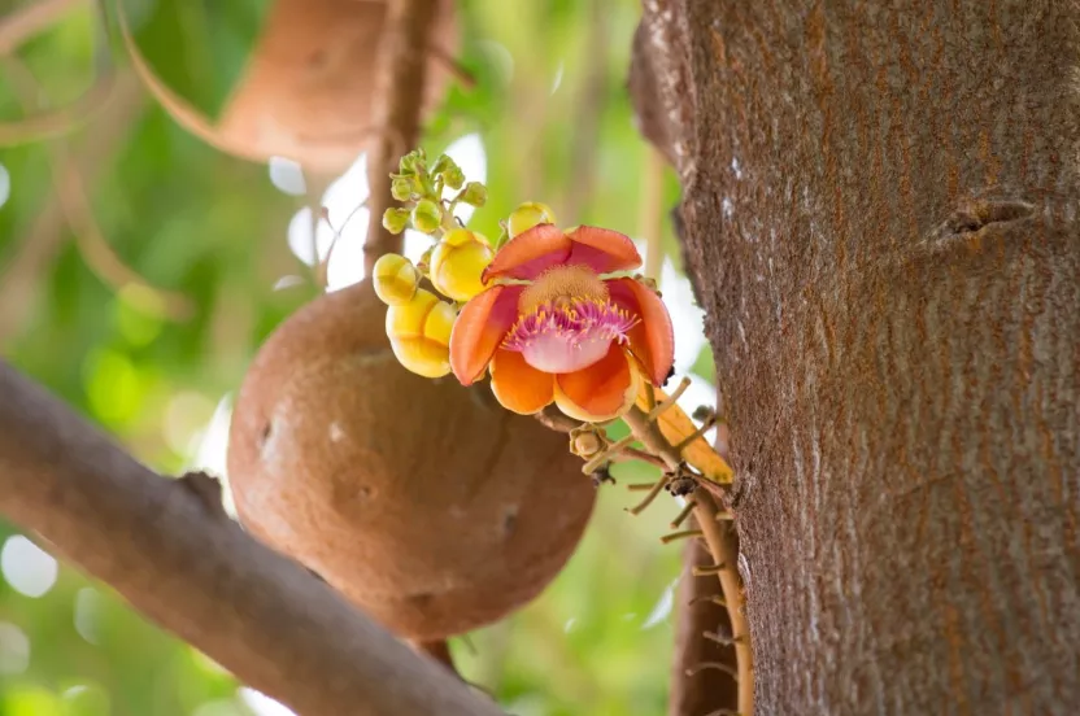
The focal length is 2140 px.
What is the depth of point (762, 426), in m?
0.832
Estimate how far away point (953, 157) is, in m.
0.830
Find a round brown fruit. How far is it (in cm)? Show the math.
Location: (397, 476)
Endpoints: (249, 370), (548, 583)
Size in pixels = sqrt((548 - 249)**2 + (583 - 370)**2) = 367 px
Real size ~ 18.5 cm
Distance = focal length * real size / size in pixels = 2140 * 18.5 / 367 = 107.9 cm
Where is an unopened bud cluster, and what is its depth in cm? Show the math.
Location: (439, 261)
Endpoints: (416, 372), (454, 162)
Size in pixels = sqrt((454 - 416)**2 + (372 - 162)**2) = 213 px
Real size ~ 8.7 cm
Distance = focal length * real size / size in pixels = 2140 * 8.7 / 213 = 87.4 cm
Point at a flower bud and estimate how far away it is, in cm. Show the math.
Location: (422, 334)
Endpoints: (417, 291), (427, 376)
Size in pixels = sqrt((427 - 417)**2 + (376 - 291)**2) = 86 px
Real size ~ 3.5 cm
Distance = focal length * real size / size in pixels = 2140 * 3.5 / 86 = 87.1 cm
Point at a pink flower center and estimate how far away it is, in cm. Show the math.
Location: (569, 334)
Endpoints: (503, 346), (636, 318)
Size in pixels = sqrt((636 - 503)**2 + (346 - 318)**2) = 136 px
Real size ~ 5.4 cm
Distance = focal length * real size / size in pixels = 2140 * 5.4 / 136 = 85.0 cm
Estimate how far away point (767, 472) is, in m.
0.823
